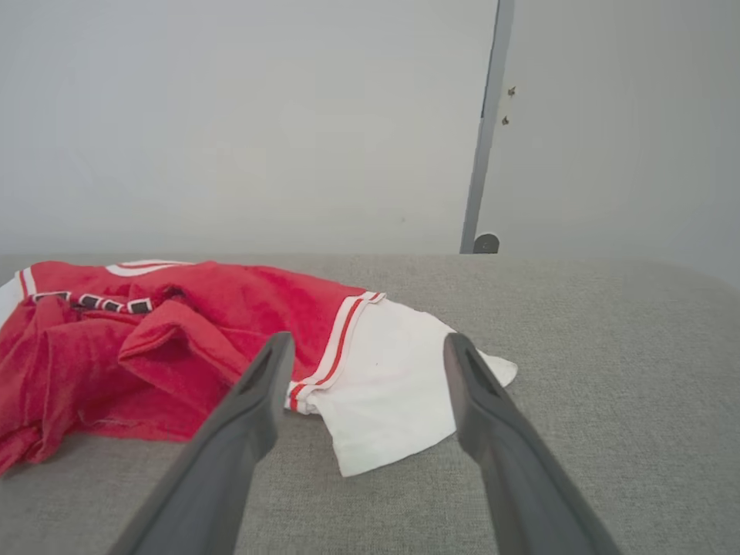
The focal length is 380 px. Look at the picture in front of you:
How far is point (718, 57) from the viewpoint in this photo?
493 mm

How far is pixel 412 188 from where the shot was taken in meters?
0.562

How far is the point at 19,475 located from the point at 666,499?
1.141 feet

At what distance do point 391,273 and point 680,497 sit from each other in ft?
0.850

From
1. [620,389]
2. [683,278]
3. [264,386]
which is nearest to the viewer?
[264,386]

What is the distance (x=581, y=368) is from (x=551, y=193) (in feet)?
1.369

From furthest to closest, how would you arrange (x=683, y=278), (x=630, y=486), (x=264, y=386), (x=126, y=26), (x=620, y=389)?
1. (x=126, y=26)
2. (x=683, y=278)
3. (x=620, y=389)
4. (x=630, y=486)
5. (x=264, y=386)

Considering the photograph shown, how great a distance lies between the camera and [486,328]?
0.291m

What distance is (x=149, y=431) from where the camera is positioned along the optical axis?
0.212 meters

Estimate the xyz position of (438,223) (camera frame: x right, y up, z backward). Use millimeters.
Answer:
(106, 82, -591)

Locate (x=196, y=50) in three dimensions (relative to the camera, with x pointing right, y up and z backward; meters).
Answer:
(-0.210, 0.275, -0.472)

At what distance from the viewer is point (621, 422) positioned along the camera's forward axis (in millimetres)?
225

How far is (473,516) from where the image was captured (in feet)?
0.590

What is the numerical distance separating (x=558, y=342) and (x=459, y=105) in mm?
351

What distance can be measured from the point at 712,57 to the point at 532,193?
26.9 centimetres

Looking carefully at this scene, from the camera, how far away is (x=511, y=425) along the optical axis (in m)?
0.073

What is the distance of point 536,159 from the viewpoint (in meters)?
0.577

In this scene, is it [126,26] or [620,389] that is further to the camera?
[126,26]

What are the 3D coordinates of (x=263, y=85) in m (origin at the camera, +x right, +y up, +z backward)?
(-0.134, 0.242, -0.493)

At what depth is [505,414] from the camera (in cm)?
7.5

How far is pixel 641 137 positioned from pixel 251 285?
0.592 meters

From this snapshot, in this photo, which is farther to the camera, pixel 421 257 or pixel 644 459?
pixel 421 257

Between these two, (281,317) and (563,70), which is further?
(563,70)
